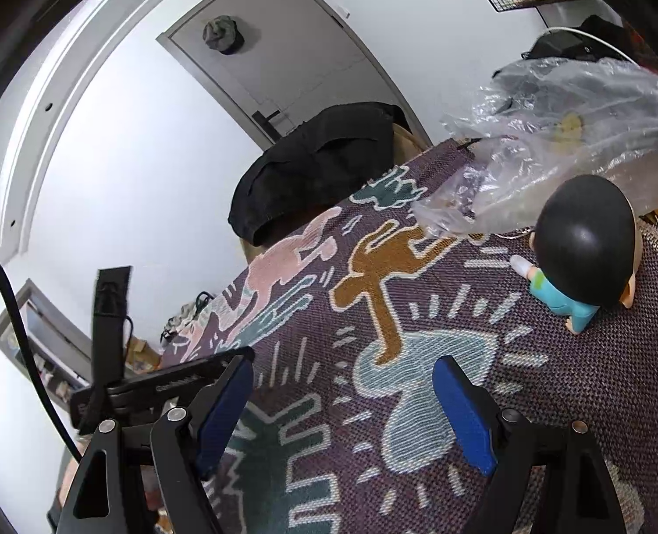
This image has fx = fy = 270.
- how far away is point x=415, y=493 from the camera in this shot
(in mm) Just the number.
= 109
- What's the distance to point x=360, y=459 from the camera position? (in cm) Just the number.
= 14.9
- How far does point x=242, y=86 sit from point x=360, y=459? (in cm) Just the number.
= 173.5
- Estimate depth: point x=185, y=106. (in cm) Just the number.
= 128.0
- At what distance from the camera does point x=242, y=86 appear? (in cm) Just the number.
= 127.5
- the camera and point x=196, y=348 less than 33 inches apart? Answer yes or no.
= yes
